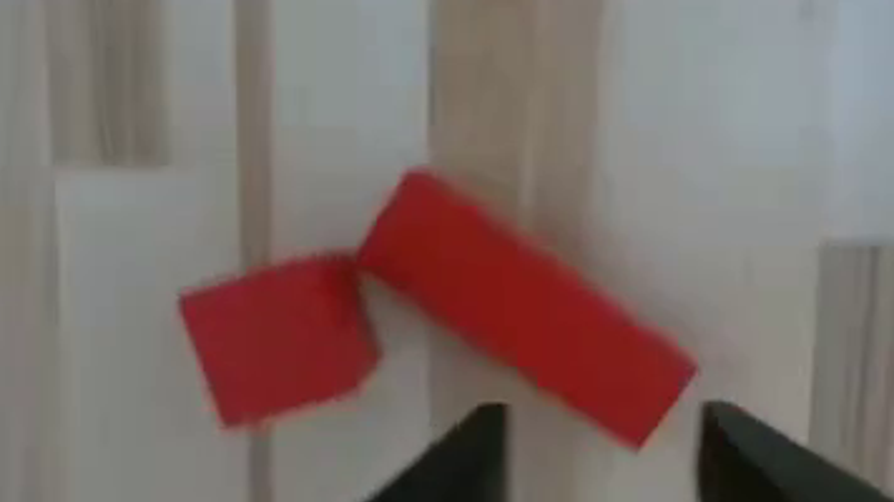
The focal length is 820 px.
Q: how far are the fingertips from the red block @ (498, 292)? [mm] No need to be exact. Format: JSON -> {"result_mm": 69}
